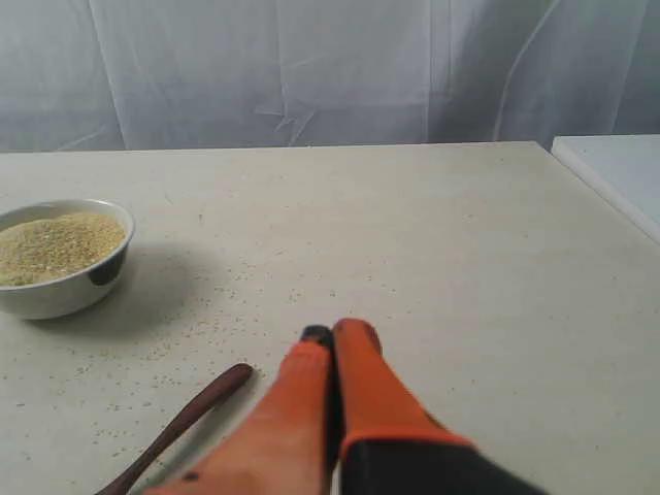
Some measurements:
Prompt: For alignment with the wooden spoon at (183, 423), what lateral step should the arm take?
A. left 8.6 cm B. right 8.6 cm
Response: A. left 8.6 cm

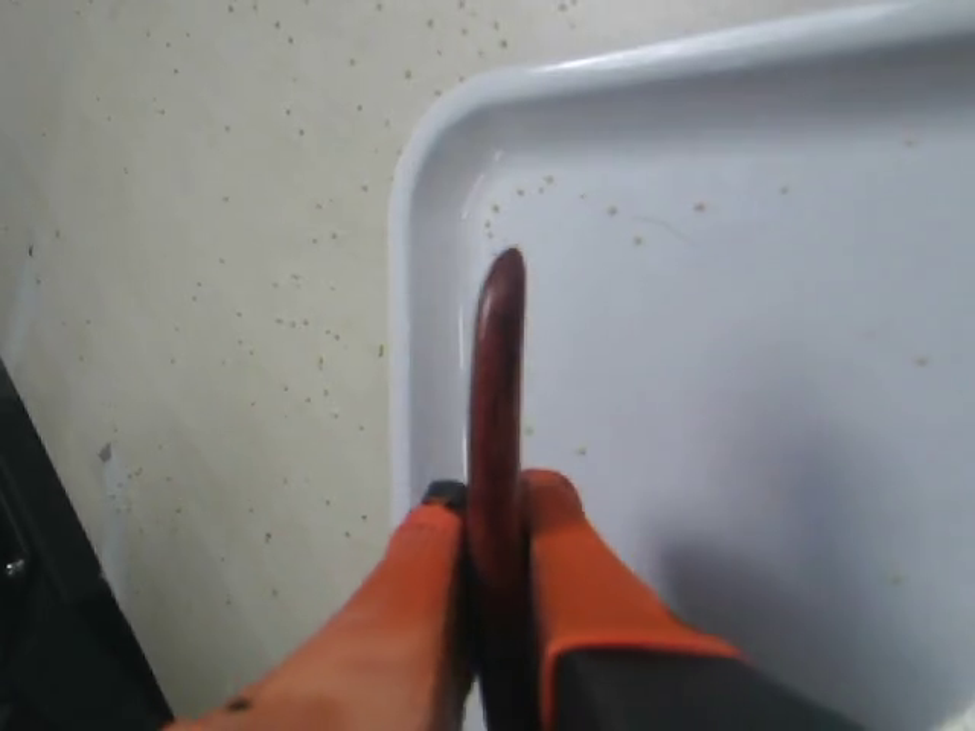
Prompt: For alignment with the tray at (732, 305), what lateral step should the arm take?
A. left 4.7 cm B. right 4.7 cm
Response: B. right 4.7 cm

